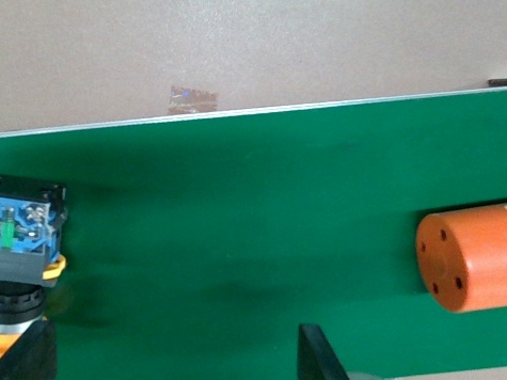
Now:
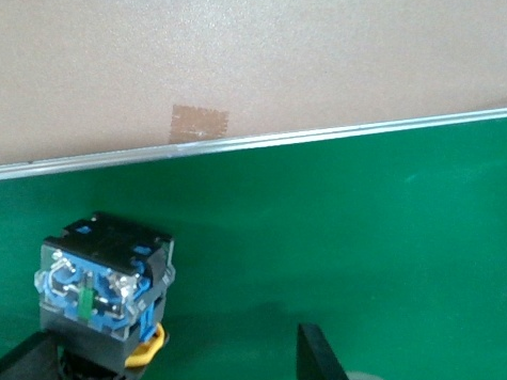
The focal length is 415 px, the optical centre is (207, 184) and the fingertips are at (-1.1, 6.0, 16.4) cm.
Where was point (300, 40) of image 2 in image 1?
[280, 34]
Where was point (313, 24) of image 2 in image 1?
[291, 20]
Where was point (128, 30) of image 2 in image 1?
[135, 22]
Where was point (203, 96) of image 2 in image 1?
[196, 80]
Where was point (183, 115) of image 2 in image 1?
[179, 95]
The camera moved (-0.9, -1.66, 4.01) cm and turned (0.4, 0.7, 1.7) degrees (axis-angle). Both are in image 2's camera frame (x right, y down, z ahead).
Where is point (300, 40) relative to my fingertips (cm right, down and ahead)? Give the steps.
In image 1: (280, 34)
Lens distortion: small
With the camera's turn undone = (280, 34) rotated by (-0.4, -0.7, -1.7) degrees = (270, 36)
Parallax in x = 270 - 300 = -30 px
Pixels from centre = 270 - 207 = 63 px
Depth = (focal length · move right - pixels from centre · move ahead) / parallax = (415 · (-0.9) - 63 · 4.01) / (-30) = (-373.5 - 252.63) / (-30) = -626.13 / (-30) = 20.9 cm
Right of the camera = (x - centre x) · depth / focal length = (300 - 207) · 20.9 / 415 = 4.7 cm
Down from the camera = (y - centre y) · depth / focal length = (40 - 184) · 20.9 / 415 = -7.3 cm
From the fingertips = (right, down, depth) - fingertips = (4.7, -7.3, 20.9) - (-1.1, 6.0, 16.4) = (5.8, -13.3, 4.5) cm
Between the fingers? no
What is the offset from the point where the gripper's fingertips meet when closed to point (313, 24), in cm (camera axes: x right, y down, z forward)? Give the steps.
In image 1: (291, 20)
Lens distortion: small
With the camera's turn undone = (291, 20) rotated by (-0.4, -0.7, -1.7) degrees = (281, 21)
Parallax in x = 281 - 313 = -32 px
Pixels from centre = 281 - 207 = 74 px
Depth = (focal length · move right - pixels from centre · move ahead) / parallax = (415 · (-0.9) - 74 · 4.01) / (-32) = (-373.5 - 296.74) / (-32) = -670.24 / (-32) = 20.9 cm
Right of the camera = (x - centre x) · depth / focal length = (313 - 207) · 20.9 / 415 = 5.3 cm
Down from the camera = (y - centre y) · depth / focal length = (24 - 184) · 20.9 / 415 = -8.1 cm
From the fingertips = (right, down, depth) - fingertips = (5.3, -8.1, 20.9) - (-1.1, 6.0, 16.4) = (6.4, -14.1, 4.5) cm
Between the fingers? no
